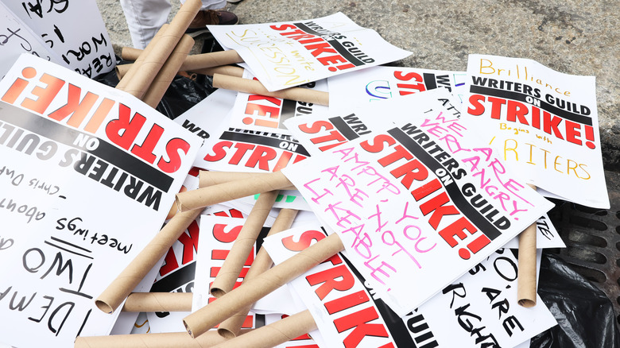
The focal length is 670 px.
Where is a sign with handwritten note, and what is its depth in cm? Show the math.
Location: (416, 203)
Opposite edges: (282, 170), (549, 208)
Size in pixels = sqrt((549 - 282)^2 + (208 - 170)^2) = 270 px
Physical size: about 60.4 cm
Distance = focal length * physical size / size in pixels = 670 * 60.4 / 270 = 149.9 cm
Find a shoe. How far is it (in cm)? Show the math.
Location: (210, 21)
Opposite edges: (185, 31), (235, 14)
Size in pixels = sqrt((235 - 185)^2 + (31 - 14)^2) = 53 px
Physical size: about 18.8 cm
Distance = focal length * physical size / size in pixels = 670 * 18.8 / 53 = 237.7 cm
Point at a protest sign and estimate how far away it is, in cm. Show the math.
Location: (364, 125)
Opposite edges: (288, 120), (564, 246)
Size in pixels = sqrt((564 - 288)^2 + (246 - 120)^2) = 303 px
Physical size: about 77.1 cm
Distance = focal length * physical size / size in pixels = 670 * 77.1 / 303 = 170.5 cm
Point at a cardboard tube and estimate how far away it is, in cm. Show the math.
Location: (261, 286)
Opposite edges: (186, 329), (340, 240)
Size in pixels = sqrt((340 - 186)^2 + (329 - 240)^2) = 178 px
Physical size: about 35.9 cm
Distance = focal length * physical size / size in pixels = 670 * 35.9 / 178 = 135.1 cm
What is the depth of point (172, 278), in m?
1.519
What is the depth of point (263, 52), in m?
1.948
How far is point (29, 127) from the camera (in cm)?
150.8
